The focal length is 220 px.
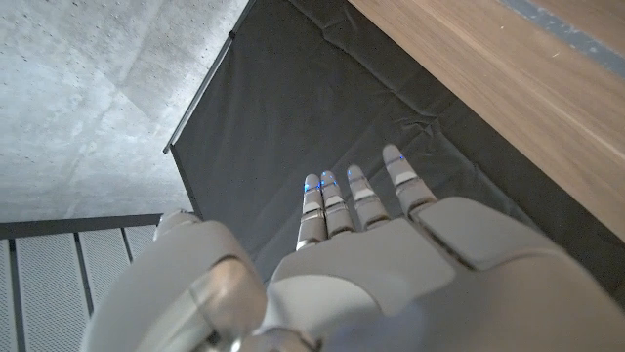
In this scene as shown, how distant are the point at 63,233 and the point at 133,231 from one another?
289mm

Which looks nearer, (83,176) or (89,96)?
(89,96)

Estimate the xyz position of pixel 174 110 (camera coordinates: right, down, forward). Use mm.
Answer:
(-633, -308, 1030)

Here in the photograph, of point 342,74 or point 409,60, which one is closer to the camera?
point 409,60

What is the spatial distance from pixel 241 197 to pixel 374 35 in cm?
60.5

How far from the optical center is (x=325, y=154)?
0.61 m

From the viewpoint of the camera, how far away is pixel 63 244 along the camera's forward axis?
105.8 centimetres

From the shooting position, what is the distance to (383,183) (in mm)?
525

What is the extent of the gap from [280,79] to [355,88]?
10.75 inches

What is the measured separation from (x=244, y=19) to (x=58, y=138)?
83.9 cm

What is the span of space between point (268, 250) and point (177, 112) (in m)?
0.80

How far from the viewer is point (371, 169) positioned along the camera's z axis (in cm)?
54.3

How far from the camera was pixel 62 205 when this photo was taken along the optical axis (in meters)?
1.06

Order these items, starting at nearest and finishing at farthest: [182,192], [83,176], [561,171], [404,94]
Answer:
[561,171] < [404,94] < [83,176] < [182,192]

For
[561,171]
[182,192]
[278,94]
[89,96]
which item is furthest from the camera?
[182,192]

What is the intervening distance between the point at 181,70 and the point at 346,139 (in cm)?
78.8

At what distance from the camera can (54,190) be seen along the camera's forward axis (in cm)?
98.1

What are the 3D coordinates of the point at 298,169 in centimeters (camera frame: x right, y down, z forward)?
(-2.9, -3.4, 65.3)

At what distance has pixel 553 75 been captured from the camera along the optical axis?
0.25 m

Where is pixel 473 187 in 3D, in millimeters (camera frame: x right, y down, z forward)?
(333, 10, 438)

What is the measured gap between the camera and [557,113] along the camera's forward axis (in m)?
0.28

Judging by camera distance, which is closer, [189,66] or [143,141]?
[189,66]

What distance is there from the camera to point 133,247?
1270mm
